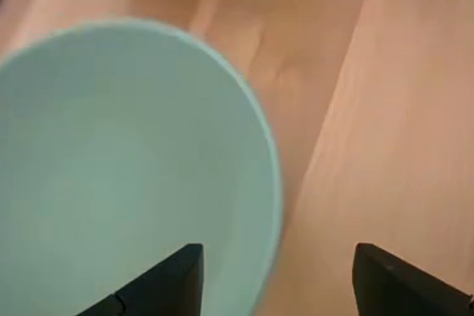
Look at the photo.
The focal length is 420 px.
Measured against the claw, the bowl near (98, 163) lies left.
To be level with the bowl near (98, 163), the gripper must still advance 68mm.
